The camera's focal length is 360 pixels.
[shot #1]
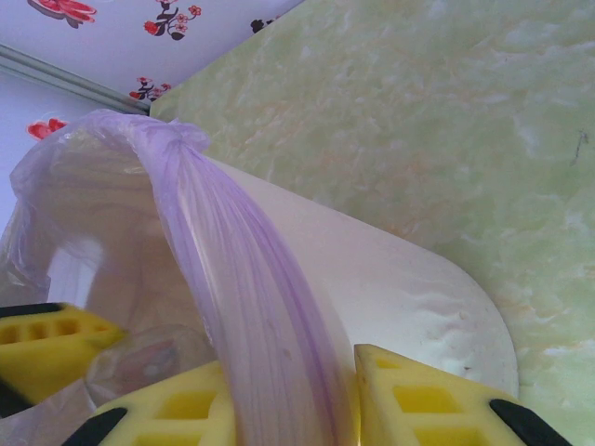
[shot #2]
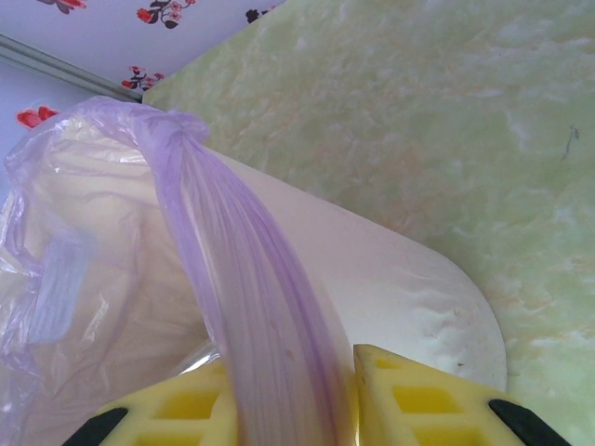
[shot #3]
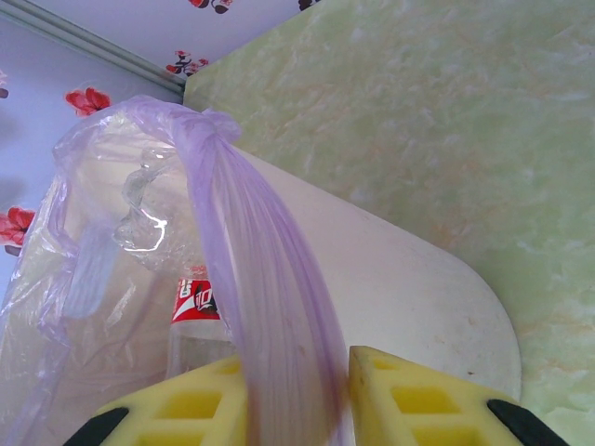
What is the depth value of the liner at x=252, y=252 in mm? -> 87 mm
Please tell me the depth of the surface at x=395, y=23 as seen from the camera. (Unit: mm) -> 435 mm
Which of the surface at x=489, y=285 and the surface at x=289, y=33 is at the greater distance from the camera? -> The surface at x=289, y=33
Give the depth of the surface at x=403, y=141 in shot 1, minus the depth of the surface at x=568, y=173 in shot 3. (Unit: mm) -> 91 mm
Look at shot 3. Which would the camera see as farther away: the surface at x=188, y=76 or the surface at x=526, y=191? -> The surface at x=188, y=76
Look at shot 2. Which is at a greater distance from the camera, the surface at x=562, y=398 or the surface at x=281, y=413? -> The surface at x=562, y=398
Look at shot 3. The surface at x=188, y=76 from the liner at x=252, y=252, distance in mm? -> 851 mm
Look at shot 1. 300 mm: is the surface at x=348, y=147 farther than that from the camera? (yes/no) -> Yes
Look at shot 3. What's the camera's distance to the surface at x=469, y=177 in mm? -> 344 mm
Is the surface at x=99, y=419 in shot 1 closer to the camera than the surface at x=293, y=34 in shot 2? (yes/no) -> Yes
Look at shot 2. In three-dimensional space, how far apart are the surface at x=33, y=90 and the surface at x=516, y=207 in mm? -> 851 mm
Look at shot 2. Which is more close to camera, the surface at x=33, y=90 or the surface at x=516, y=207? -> The surface at x=516, y=207
